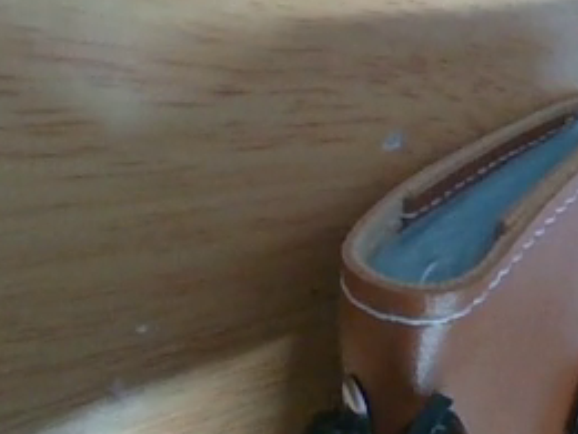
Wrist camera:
Q: How far is it from point (236,366) over to point (138,343)? (in cm) Reply in plain English.
A: Going straight from point (236,366) to point (138,343) covers 1.6 centimetres.
Q: How far is it from point (23,219) over to point (559,54)? (in cm) Reply in plain English.
A: Going straight from point (23,219) to point (559,54) covers 8.3 centimetres.
Q: How far is it from point (447,381) over to point (78,176)? (in cm) Reply in plain English.
A: Going straight from point (447,381) to point (78,176) covers 4.2 centimetres.
Q: Looking at this photo, what's the depth of point (559,54)? (in cm) Reply in plain English.
A: The estimated depth of point (559,54) from the camera is 12.7 centimetres.
Q: Which lies at the greater depth: point (23,219) or point (236,366)? Reply in plain English.
A: Given point (23,219) and point (236,366), the farther one from the lens is point (236,366).
Q: Of point (447,381) and point (223,415), which lies nearer to the camera? Reply in plain English.
A: Between point (447,381) and point (223,415), the one closer to the camera is point (447,381).
Q: What's the z-distance of point (78,176) from the camera? (in cm) Reply in plain English.
A: Point (78,176) has a depth from the camera of 8.3 centimetres.
Q: What depth would a depth sensor at the camera report for point (138,343)? (in cm) Reply in plain English.
A: Point (138,343) is at a depth of 9.8 centimetres.
